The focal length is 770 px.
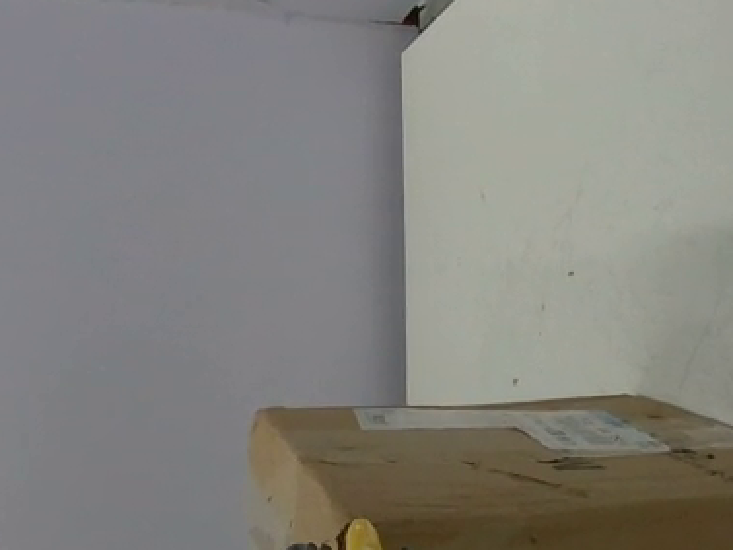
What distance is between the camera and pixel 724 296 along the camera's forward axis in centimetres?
32.8

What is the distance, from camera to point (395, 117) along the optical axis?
723mm

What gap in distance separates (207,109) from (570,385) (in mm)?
412

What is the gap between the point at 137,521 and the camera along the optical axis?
2.202 feet

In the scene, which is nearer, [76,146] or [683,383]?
[683,383]

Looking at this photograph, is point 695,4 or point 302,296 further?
point 302,296

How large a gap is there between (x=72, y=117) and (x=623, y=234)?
47.5 centimetres

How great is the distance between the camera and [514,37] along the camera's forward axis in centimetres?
50.9

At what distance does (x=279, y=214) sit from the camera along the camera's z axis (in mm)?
700

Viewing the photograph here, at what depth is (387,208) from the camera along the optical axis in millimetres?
725

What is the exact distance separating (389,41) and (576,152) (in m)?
0.329

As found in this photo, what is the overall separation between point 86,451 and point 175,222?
0.214 metres

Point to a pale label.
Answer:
(588, 432)

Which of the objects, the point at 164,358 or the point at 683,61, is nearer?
the point at 683,61

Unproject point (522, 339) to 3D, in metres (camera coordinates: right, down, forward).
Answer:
(0.101, 0.042, 0.496)

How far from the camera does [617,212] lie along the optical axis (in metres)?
0.403

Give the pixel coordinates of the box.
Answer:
[566,508]

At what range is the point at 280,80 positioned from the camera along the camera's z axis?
696 millimetres

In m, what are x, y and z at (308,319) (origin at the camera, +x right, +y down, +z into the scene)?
(-0.054, 0.041, 0.708)
